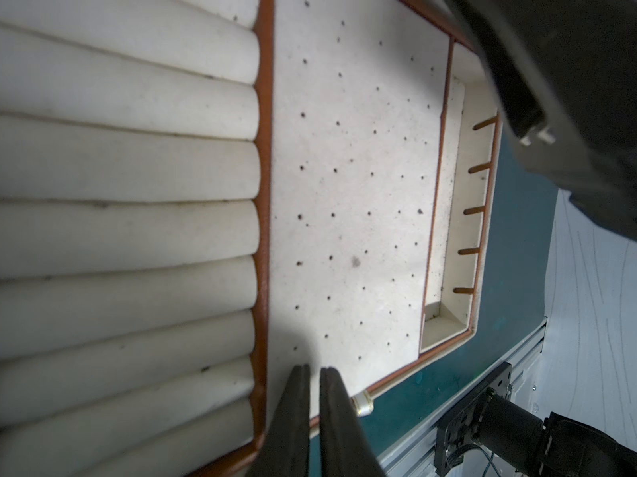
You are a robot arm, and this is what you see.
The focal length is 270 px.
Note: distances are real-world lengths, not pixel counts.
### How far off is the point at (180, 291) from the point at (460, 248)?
approx 174 mm

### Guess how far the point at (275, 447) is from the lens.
Maybe 63 mm.

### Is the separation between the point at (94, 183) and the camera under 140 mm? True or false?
true

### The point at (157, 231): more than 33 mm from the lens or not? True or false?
true

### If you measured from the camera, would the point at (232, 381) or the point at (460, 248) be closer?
Pretty sure it's the point at (232, 381).

